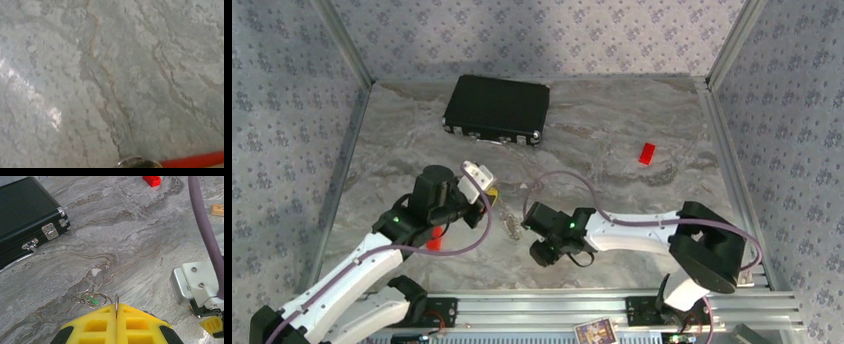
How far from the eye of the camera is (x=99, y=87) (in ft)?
0.356

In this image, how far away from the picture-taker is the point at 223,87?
10.3 cm

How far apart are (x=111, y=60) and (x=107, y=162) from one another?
0.126 ft

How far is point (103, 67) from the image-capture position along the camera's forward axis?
4.23 inches

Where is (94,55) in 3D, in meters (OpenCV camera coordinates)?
(-0.006, -0.010, 0.107)

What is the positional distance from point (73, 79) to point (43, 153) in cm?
3.1

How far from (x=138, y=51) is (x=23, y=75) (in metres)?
0.044

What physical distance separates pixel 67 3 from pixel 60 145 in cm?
5.3

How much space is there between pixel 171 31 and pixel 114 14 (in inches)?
0.82

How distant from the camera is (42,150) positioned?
4.52 inches

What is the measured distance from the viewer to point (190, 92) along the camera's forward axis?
105mm

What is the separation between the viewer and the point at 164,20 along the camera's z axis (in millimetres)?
102

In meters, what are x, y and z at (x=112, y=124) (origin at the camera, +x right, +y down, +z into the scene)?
(0.000, 0.015, 0.110)

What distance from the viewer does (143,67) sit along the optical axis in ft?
0.346

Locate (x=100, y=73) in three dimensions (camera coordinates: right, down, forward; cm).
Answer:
(-0.4, -0.4, 10.8)

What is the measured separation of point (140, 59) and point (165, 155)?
0.036m

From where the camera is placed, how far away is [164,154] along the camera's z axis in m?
0.109

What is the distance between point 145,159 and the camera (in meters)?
0.110
